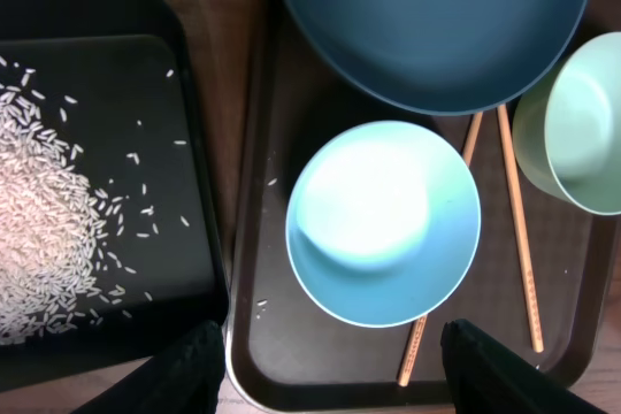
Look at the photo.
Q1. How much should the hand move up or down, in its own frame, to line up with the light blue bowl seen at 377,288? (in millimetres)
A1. Shift 87 millimetres down.

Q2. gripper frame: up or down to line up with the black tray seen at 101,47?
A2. Shift up.

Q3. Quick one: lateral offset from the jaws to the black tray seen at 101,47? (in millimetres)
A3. About 129 millimetres to the left, I think.

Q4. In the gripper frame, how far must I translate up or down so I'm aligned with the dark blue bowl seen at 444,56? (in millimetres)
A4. Shift 53 millimetres up.

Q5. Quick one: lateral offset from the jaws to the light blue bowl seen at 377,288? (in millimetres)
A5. About 32 millimetres to the right, I think.

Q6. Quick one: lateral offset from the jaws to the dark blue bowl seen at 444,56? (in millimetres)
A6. About 78 millimetres to the right, I think.

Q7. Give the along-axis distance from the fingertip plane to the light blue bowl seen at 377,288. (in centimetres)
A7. Approx. 13.1 centimetres.

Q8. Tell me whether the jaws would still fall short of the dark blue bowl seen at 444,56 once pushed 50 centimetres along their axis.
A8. no

